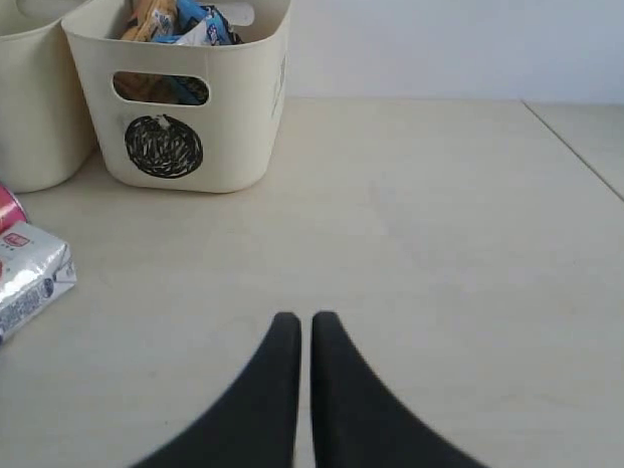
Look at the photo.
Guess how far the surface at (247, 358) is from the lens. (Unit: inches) It's about 12.9 in away.
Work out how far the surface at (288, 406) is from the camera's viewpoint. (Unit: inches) Roughly 3.1 in from the viewpoint.
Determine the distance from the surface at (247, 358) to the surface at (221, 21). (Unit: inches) Straight line: 13.6 in.
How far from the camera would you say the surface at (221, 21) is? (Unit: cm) Roughly 49.7 cm from the viewpoint.
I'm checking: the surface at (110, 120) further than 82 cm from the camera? No.
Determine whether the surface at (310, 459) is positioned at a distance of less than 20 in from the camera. Yes.
